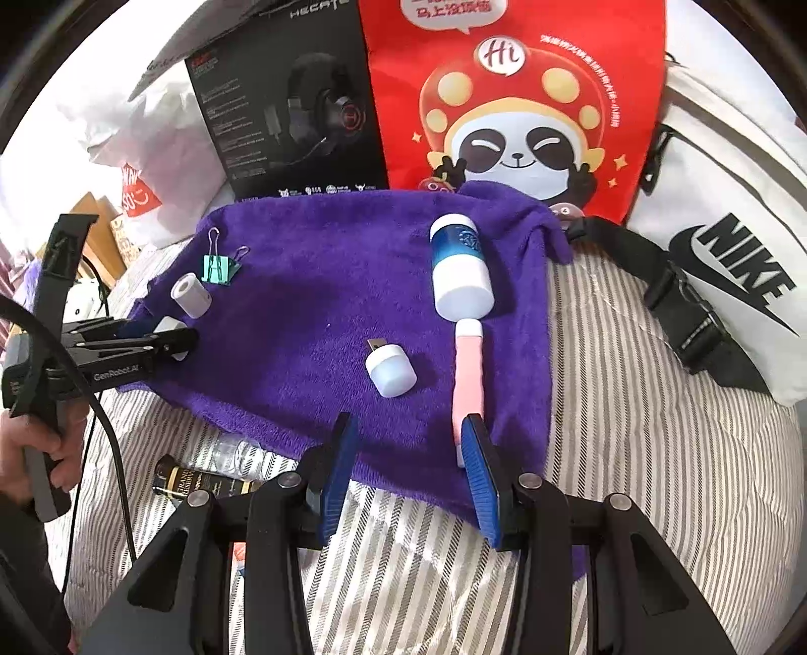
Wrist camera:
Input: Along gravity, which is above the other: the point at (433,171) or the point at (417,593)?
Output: The point at (433,171)
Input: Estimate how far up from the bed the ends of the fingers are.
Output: 39 millimetres
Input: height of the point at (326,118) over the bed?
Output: 105 millimetres
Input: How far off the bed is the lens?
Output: 166 millimetres
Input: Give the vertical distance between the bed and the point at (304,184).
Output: 32 millimetres
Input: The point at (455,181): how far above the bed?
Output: 44 millimetres
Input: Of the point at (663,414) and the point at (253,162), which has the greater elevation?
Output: The point at (253,162)
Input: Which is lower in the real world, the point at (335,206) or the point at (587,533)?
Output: The point at (335,206)
